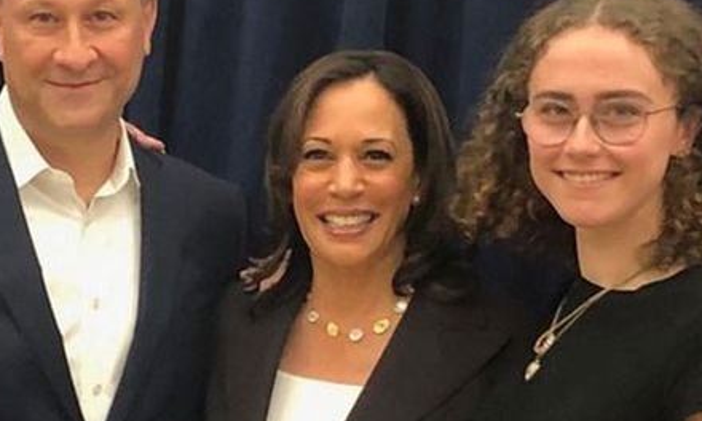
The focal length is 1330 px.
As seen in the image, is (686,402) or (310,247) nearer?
(686,402)

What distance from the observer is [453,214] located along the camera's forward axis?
5.70 feet

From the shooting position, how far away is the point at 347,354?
176 cm

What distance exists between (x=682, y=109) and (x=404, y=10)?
748 mm

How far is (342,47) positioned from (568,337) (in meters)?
0.74

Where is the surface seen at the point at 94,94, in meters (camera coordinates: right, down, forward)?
(-0.32, -0.15, 1.67)

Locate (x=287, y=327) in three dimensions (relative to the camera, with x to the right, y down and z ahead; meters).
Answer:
(-0.08, 0.16, 1.78)

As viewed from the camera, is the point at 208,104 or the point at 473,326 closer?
the point at 473,326

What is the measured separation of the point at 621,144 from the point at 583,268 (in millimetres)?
185

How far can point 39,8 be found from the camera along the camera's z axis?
5.47ft

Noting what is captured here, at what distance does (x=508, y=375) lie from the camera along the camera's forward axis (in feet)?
5.48

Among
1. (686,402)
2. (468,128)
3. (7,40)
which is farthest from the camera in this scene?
(468,128)

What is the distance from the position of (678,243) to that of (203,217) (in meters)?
0.63

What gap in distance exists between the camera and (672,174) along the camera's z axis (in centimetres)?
156

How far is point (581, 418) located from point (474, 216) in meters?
0.34

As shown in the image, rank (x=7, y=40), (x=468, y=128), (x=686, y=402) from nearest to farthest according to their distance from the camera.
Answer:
(x=686, y=402)
(x=7, y=40)
(x=468, y=128)

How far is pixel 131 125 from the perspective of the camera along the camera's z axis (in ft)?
7.01

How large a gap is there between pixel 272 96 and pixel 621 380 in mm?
884

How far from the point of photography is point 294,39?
2.18 metres

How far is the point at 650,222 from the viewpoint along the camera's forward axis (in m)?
1.57

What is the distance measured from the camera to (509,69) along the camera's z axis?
5.50ft

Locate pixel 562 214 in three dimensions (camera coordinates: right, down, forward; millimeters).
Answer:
(237, 6, 1564)

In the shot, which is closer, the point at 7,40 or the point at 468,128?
the point at 7,40
